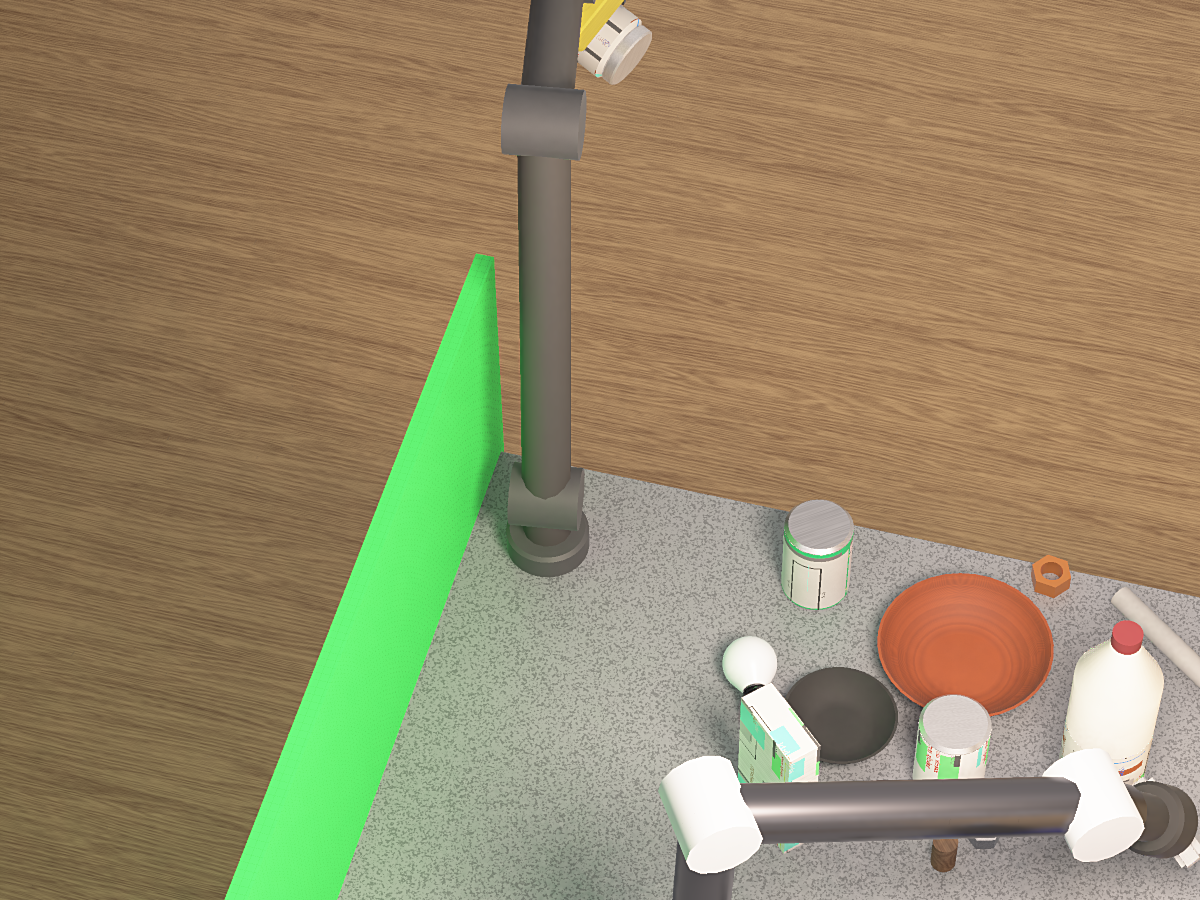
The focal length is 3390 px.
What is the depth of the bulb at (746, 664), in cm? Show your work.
True size ≈ 5.7 cm
Opposite edges: (725, 675), (773, 651)
Apparent size = √((773 − 725)² + (675 − 651)²) = 54 px
Depth = focal length × true size / apparent size = 3390 × 5.7 / 54 = 357.8 cm
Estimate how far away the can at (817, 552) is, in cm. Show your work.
True size ≈ 12.4 cm
Opposite edges: (814, 609), (820, 499)
Apparent size = √((820 − 814)² + (609 − 499)²) = 110 px
Depth = focal length × true size / apparent size = 3390 × 12.4 / 110 = 382.1 cm
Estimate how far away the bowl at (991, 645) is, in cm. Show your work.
True size ≈ 18.7 cm
Opposite edges: (878, 631), (1053, 654)
Apparent size = √((1053 − 878)² + (654 − 631)²) = 177 px
Depth = focal length × true size / apparent size = 3390 × 18.7 / 177 = 358.2 cm
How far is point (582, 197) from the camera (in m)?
5.25
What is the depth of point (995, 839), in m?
3.48
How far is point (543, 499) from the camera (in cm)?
363.0
